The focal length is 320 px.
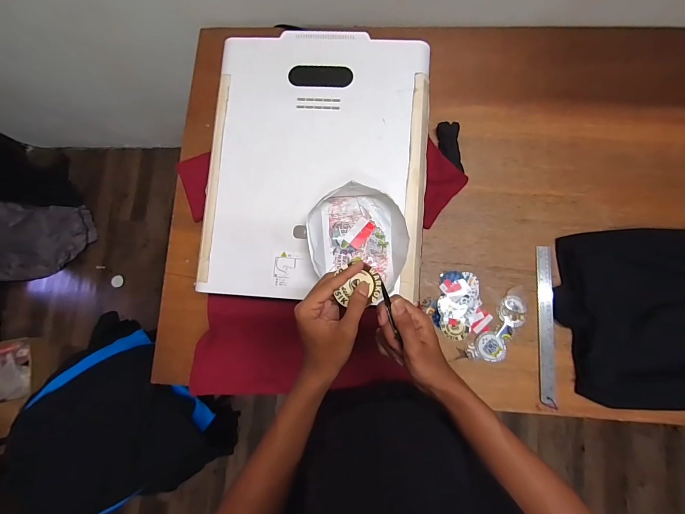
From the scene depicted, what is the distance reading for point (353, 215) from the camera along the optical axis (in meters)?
0.57

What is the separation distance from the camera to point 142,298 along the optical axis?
1607mm

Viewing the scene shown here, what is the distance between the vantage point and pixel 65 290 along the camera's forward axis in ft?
5.34

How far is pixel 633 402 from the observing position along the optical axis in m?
0.67

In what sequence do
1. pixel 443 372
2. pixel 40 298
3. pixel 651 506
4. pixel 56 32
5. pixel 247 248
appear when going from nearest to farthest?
pixel 443 372 < pixel 247 248 < pixel 651 506 < pixel 56 32 < pixel 40 298

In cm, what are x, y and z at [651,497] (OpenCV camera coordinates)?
(127.9, 99.7, 133.9)

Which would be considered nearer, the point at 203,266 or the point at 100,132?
the point at 203,266

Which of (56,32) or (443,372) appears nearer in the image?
(443,372)

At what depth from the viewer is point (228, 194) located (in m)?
0.60

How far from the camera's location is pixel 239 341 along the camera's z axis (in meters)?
0.67

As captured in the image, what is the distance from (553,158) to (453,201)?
25.5 centimetres

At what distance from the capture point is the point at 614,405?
66.9cm

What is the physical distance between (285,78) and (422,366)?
56.6cm

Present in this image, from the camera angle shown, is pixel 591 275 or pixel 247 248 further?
pixel 591 275

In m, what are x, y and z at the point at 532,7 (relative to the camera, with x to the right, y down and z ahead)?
(0.491, -0.642, 0.835)

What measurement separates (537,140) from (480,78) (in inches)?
8.12

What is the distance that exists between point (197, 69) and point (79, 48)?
1197mm

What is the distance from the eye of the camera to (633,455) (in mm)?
1352

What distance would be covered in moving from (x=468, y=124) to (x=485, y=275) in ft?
1.15

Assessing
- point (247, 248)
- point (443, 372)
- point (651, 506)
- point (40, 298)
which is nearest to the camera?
point (443, 372)

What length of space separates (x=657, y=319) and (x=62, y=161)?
2555 mm

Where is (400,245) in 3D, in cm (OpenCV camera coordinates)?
(10.1, -2.1, 56.7)

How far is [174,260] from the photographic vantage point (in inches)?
29.96
